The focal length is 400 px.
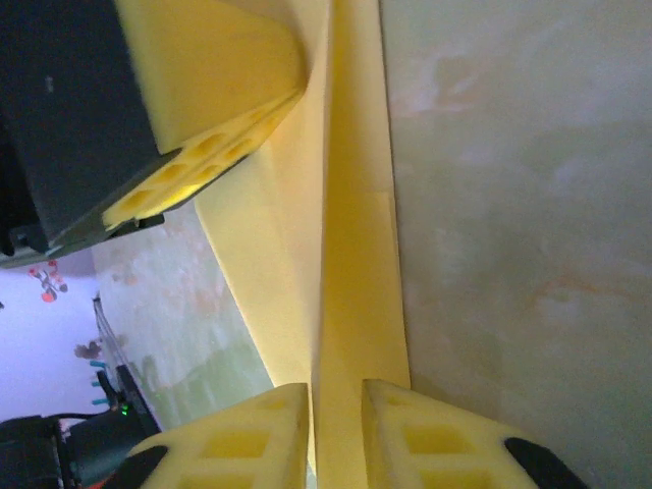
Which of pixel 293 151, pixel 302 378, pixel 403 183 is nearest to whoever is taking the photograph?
pixel 403 183

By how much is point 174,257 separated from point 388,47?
18.3 cm

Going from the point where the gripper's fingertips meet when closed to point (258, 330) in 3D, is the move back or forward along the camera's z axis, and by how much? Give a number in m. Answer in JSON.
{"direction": "forward", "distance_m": 0.052}

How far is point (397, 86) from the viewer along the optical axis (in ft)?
0.26

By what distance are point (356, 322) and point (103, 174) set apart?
0.209 ft

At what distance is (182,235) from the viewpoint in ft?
0.67

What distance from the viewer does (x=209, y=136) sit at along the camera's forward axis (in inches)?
3.33

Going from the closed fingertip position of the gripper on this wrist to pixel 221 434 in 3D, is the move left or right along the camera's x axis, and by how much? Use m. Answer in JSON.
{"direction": "left", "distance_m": 0.021}

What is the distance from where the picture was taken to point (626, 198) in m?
0.05

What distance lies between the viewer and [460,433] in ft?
0.22

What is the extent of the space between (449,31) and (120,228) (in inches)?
3.98

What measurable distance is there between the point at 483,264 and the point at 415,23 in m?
0.04

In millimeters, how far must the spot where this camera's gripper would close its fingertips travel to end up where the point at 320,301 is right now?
25

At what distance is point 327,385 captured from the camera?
0.11 metres

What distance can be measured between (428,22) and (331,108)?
0.092ft

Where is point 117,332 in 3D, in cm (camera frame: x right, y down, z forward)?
(-26.1, 10.8, 48.7)

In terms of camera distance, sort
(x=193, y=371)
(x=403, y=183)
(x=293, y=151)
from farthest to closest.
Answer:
(x=193, y=371) → (x=293, y=151) → (x=403, y=183)

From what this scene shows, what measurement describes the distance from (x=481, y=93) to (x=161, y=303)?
25.5cm

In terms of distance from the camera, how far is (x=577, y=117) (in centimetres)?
5.4

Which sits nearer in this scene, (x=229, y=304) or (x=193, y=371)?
(x=229, y=304)

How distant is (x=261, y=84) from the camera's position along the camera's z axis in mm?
88

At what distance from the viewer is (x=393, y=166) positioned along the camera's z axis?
0.270 ft

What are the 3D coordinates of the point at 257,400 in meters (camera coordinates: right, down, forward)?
(-0.015, 0.032, 0.081)

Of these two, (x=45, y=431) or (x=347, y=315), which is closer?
(x=347, y=315)

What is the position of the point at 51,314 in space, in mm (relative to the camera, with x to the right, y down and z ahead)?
(-441, 110, 624)

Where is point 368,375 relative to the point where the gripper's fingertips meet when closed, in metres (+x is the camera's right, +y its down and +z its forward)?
(0.008, -0.005, 0.003)

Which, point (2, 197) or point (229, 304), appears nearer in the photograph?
point (2, 197)
